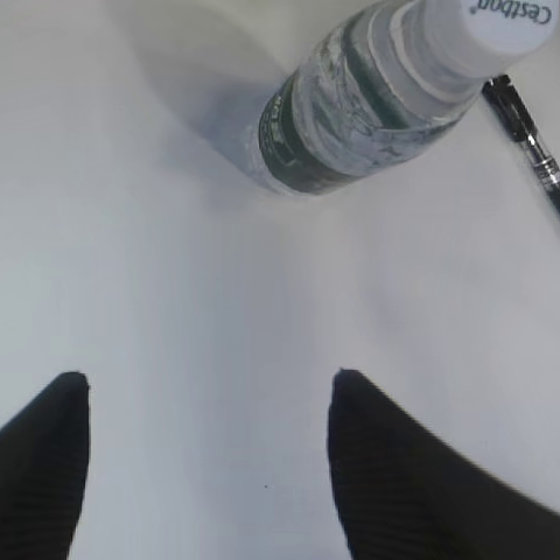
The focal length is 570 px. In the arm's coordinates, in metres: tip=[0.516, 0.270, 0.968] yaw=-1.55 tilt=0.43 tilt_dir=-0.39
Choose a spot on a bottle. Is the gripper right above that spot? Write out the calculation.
Bottle: at (398, 75)
Going straight down, the gripper lands at: (142, 328)
Gap right in the image ~ 0.068 m
Gap up in the image ~ 0.092 m
Image right, in the arm's axes = (cos(yaw), sin(yaw)) = (cos(-1.55), sin(-1.55)) = (0.021, -1.000)
Image up, in the arm's axes = (-sin(yaw), cos(yaw)) = (1.000, 0.021)
Move = gap right * image right + gap up * image up = 0.068 * (0.021, -1.000) + 0.092 * (1.000, 0.021) = (0.093, -0.066) m
Target = tip + move = (0.516, 0.270) + (0.093, -0.066) = (0.609, 0.204) m
Length of the move = sqrt(0.093**2 + (-0.066)**2) = 0.114 m
Lined up (within 0.02 m)? 0.114 >= 0.02, so no
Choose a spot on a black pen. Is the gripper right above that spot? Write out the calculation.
Black pen: at (498, 90)
Going straight down, the gripper lands at: (142, 328)
Gap right in the image ~ 0.206 m
Gap up in the image ~ 0.138 m
Image right, in the arm's axes = (cos(yaw), sin(yaw)) = (cos(-1.55), sin(-1.55)) = (0.021, -1.000)
Image up, in the arm's axes = (-sin(yaw), cos(yaw)) = (1.000, 0.021)
Move = gap right * image right + gap up * image up = 0.206 * (0.021, -1.000) + 0.138 * (1.000, 0.021) = (0.142, -0.203) m
Target = tip + move = (0.516, 0.270) + (0.142, -0.203) = (0.658, 0.067) m
Length of the move = sqrt(0.142**2 + (-0.203)**2) = 0.248 m
Lined up (within 0.02 m)? 0.248 >= 0.02, so no
